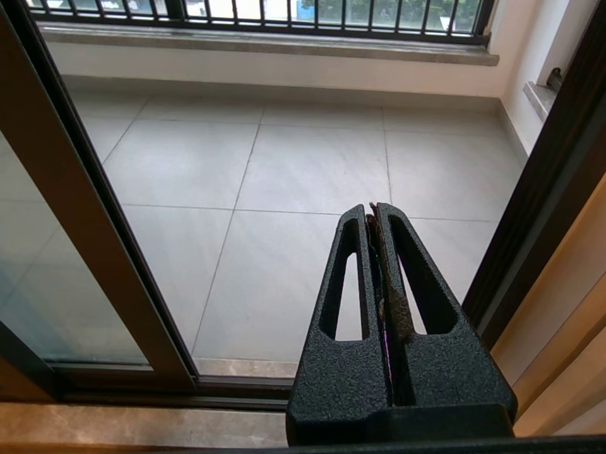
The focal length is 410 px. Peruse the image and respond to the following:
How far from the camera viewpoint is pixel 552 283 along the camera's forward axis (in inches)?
21.23

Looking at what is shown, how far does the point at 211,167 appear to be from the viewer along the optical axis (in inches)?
68.84

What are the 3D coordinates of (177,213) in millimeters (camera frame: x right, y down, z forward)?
(-466, -51, 1558)

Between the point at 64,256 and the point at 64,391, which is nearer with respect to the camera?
the point at 64,256

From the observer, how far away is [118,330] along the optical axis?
915mm

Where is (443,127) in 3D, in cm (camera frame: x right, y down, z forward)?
(69.7, -49.6, 196.1)

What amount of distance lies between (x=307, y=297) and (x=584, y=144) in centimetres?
95.6

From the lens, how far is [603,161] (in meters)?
0.421

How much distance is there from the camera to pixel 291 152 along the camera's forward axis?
1.819 m

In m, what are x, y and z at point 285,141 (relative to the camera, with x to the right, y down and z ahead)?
(-0.079, -0.393, 1.879)

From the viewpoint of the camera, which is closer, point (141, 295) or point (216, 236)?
point (141, 295)

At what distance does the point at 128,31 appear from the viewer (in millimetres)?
1976

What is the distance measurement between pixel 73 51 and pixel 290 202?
1.371 metres

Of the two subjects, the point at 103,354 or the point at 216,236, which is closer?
the point at 103,354

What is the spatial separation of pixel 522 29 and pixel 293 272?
1575 mm

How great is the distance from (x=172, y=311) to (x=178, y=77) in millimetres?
1324

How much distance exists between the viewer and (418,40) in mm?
1954

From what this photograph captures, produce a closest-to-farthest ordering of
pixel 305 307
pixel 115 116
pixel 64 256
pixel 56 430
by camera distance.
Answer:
1. pixel 64 256
2. pixel 56 430
3. pixel 305 307
4. pixel 115 116

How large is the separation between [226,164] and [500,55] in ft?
4.670

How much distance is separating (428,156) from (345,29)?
0.750m

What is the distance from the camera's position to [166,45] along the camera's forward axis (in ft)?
6.465

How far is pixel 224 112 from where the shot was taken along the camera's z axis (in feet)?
6.699

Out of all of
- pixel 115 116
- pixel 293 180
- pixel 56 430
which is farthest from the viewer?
pixel 115 116
